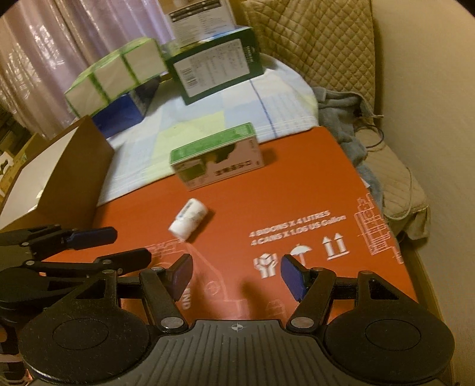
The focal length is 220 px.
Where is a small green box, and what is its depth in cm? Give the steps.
Pixel: (228, 153)
Edge pixels: (174, 170), (258, 143)
Span in the image = √((258 − 174)² + (170 − 143)²) = 88 px
True span ≈ 11.3 cm
Depth = focal length × true span ÷ span in the image = 220 × 11.3 ÷ 88 = 28.2 cm
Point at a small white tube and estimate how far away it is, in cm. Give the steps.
Pixel: (193, 212)
Edge pixels: (175, 236), (201, 202)
Span in the image = √((201 − 175)² + (236 − 202)²) = 43 px
True span ≈ 5.1 cm
Depth = focal length × true span ÷ span in the image = 220 × 5.1 ÷ 43 = 26.1 cm
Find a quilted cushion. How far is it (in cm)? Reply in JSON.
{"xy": [324, 39], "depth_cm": 49.8}
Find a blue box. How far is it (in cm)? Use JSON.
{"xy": [127, 110], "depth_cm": 46.3}
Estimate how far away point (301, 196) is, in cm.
25.7
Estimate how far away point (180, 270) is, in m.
0.111
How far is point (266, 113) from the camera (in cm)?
36.6
